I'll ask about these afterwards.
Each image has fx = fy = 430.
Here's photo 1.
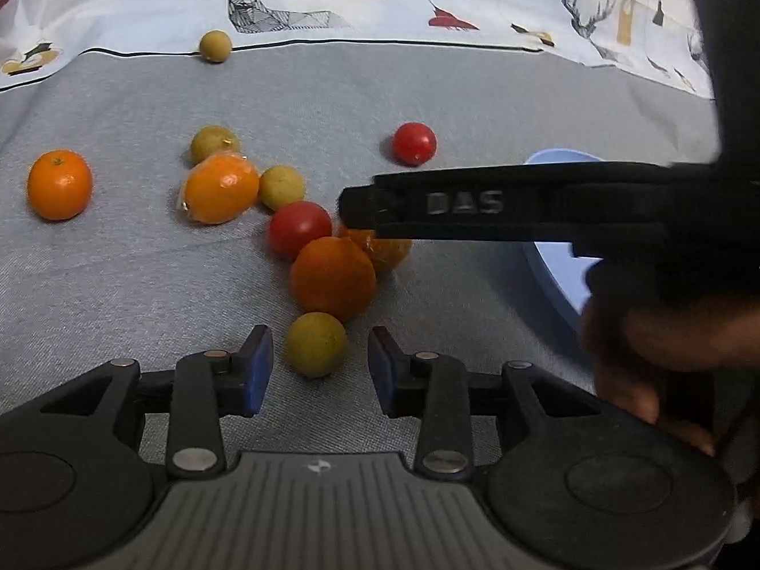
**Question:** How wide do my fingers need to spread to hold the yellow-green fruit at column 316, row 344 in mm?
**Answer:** About 26 mm

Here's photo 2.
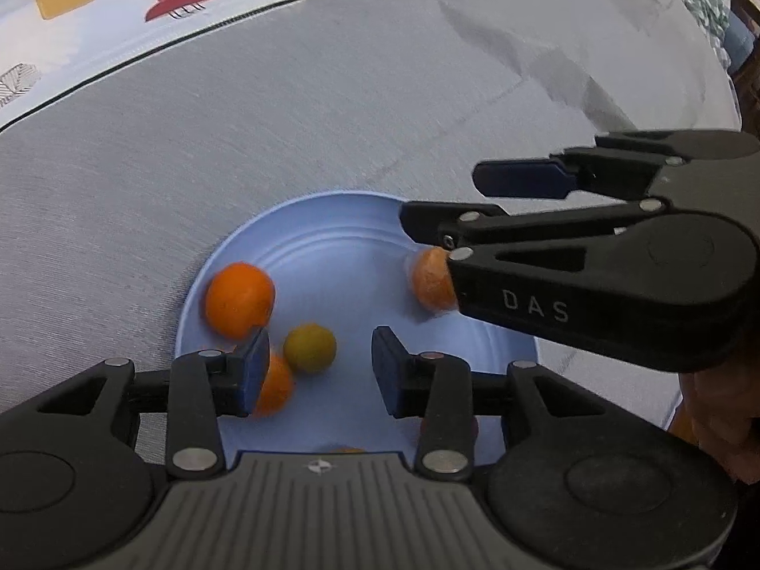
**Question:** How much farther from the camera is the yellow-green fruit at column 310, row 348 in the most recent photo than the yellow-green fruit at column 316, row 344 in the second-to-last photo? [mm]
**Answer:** 38 mm

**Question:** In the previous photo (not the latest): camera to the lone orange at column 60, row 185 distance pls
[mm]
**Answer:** About 186 mm

